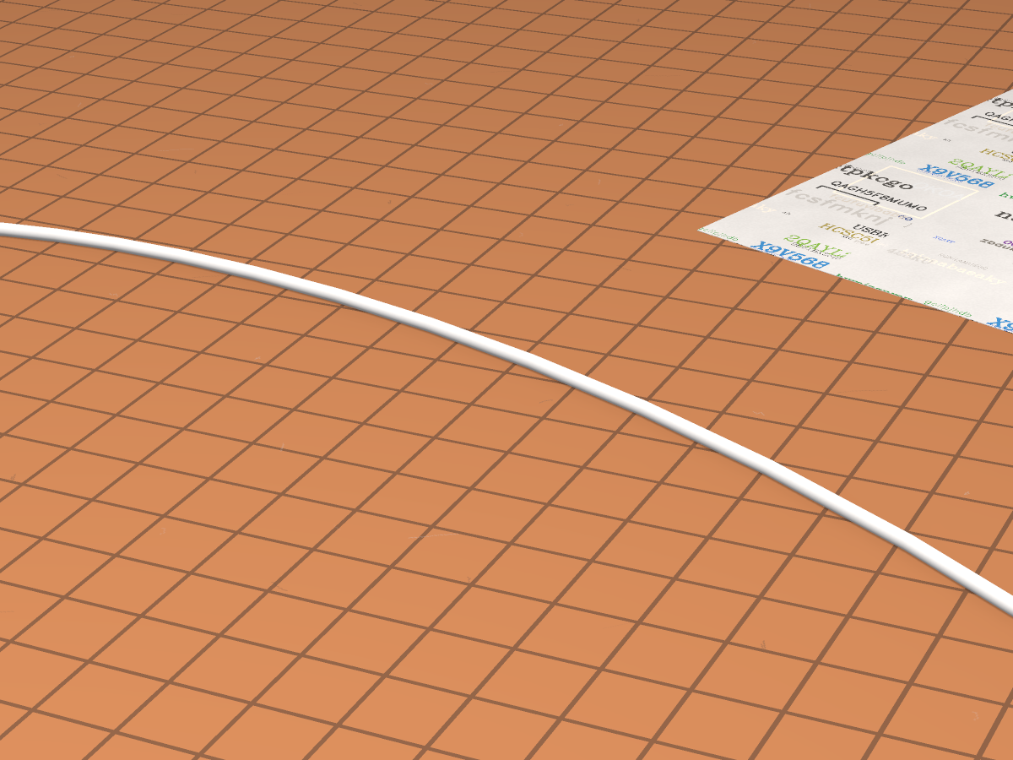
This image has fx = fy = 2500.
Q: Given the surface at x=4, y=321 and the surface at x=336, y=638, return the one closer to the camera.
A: surface at x=336, y=638
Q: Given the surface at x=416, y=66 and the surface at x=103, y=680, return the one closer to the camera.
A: surface at x=103, y=680
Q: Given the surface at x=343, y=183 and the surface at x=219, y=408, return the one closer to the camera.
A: surface at x=219, y=408
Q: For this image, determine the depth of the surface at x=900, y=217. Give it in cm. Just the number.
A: 80.0
